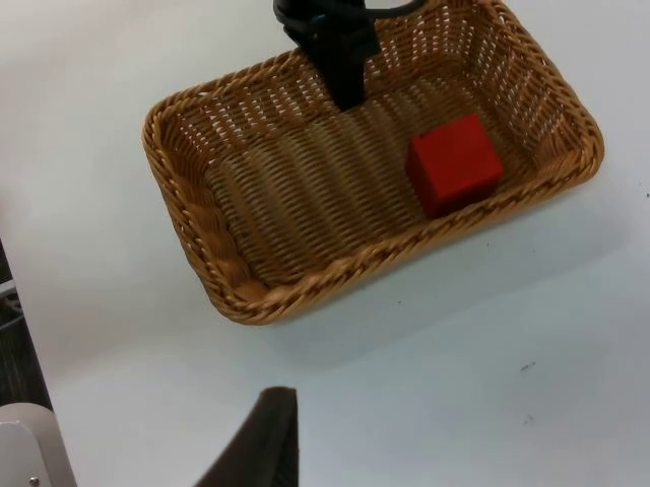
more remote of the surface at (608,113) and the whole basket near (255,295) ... The surface at (608,113).
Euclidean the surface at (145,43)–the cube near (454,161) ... 31.3 cm.
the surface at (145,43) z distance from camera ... 56.5 cm.
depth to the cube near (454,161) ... 43.1 cm.
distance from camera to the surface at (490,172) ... 42.8 cm.
